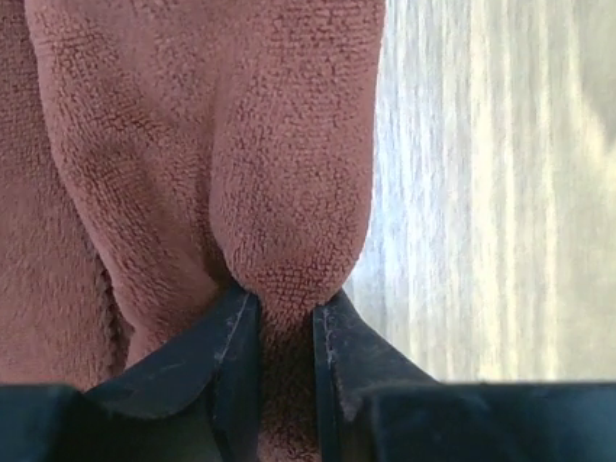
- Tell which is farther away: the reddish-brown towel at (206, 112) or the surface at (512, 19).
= surface at (512, 19)
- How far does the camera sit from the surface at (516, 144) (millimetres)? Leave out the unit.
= 170
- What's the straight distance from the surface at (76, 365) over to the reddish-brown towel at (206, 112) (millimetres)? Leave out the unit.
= 78
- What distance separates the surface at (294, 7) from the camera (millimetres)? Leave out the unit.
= 112
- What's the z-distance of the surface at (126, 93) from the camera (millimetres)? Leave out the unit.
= 122
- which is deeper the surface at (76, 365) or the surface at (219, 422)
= surface at (76, 365)
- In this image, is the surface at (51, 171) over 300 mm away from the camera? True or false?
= false
